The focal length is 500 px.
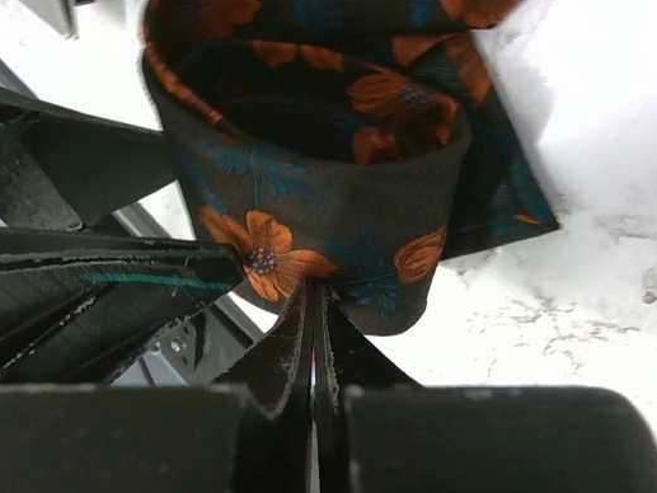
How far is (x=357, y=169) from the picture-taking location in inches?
4.42

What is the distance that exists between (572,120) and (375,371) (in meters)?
0.079

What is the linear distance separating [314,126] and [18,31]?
1.055 ft

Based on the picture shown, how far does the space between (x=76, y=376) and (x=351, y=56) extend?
11.5 centimetres

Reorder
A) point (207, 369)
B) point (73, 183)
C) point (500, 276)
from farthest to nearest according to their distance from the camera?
1. point (207, 369)
2. point (73, 183)
3. point (500, 276)

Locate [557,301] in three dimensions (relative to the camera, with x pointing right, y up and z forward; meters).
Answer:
(0.066, -0.016, 0.143)

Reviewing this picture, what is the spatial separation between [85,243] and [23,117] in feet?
0.251

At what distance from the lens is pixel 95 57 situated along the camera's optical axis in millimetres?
278

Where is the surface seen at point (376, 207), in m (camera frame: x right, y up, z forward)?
(0.012, 0.009, 0.119)

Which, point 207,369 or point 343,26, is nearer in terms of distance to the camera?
point 343,26

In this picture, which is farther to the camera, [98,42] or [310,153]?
[98,42]

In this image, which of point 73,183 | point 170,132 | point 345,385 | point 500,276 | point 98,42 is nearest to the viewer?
point 345,385

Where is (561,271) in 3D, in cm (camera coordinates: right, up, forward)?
(6.4, -0.7, 13.8)

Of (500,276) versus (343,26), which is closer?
(343,26)

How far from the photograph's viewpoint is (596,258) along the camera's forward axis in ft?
0.426

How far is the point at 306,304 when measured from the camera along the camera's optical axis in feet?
0.415

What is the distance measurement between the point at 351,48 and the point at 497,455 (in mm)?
126

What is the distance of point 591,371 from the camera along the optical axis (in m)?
0.146

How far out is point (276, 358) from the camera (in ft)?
0.298

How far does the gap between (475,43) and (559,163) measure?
37 mm

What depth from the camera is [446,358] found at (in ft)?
0.613

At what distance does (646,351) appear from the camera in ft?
0.432

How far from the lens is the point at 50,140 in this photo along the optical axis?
172 millimetres
